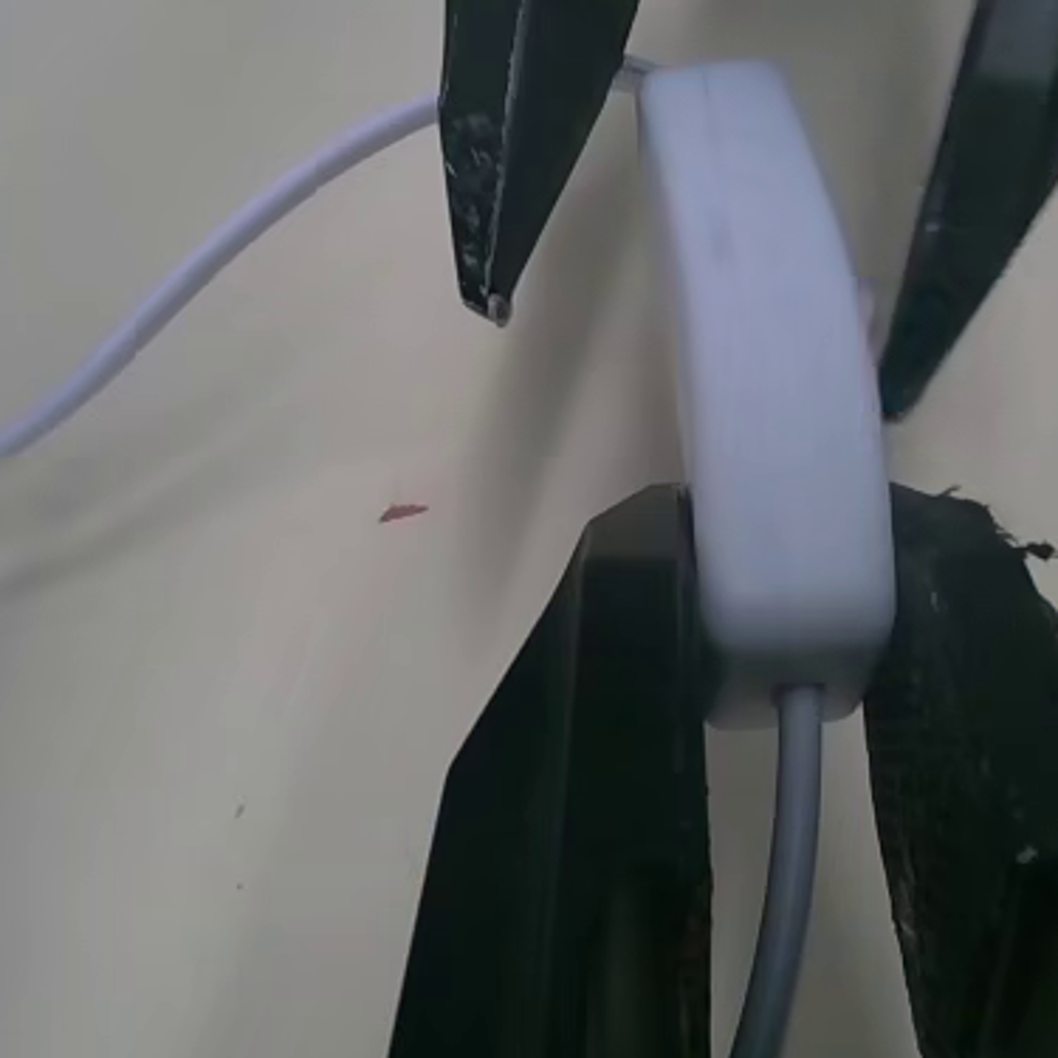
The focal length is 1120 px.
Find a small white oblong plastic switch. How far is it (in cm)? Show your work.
Location: (768, 328)
Endpoints: (680, 401), (873, 378)
Apparent span = sqrt((873 - 680)^2 + (401 - 378)^2) = 194 px
True span ≈ 1.4 cm
Distance from the camera = focal length * true span / apparent span = 1120 * 1.4 / 194 = 8.1 cm
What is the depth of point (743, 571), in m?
0.07
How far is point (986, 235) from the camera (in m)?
0.09
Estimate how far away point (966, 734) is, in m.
0.07
